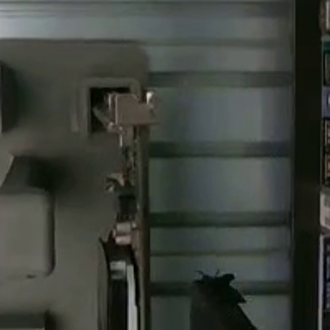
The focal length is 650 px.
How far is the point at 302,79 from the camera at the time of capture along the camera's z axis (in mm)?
364

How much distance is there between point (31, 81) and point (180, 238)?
12.2 centimetres

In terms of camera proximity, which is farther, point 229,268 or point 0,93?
point 229,268

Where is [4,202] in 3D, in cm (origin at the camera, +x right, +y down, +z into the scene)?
(-5.5, 1.3, 21.8)

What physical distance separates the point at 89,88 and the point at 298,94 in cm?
11.8

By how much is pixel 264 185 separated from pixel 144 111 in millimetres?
157

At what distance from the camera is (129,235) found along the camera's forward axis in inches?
11.74

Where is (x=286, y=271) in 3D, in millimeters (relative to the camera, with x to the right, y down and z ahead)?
(67, 59, 390)

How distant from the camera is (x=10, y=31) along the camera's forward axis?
351mm

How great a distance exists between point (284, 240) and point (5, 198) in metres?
0.210

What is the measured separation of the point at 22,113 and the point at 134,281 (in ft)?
0.388

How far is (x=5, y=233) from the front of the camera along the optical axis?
218 millimetres

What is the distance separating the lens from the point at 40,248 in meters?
0.221

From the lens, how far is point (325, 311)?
381mm

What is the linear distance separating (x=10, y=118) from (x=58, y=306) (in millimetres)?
110

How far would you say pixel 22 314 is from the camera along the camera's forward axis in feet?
1.186

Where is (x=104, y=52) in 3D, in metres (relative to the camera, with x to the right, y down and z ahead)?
(-0.033, -0.063, 0.357)

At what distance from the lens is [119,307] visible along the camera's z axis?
29.4cm

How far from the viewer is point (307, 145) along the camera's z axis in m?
0.369
